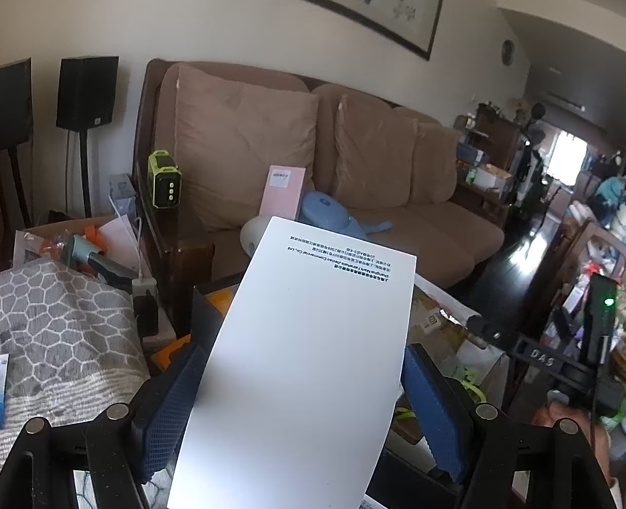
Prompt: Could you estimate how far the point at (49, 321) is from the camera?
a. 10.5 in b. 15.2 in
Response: a

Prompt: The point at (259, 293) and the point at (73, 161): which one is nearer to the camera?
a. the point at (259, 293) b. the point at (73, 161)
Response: a

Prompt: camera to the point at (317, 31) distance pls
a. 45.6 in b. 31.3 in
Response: a

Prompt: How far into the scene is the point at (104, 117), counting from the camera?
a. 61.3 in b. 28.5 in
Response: b

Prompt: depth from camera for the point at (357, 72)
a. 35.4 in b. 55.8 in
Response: b

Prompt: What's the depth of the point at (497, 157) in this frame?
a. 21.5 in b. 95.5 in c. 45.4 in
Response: b

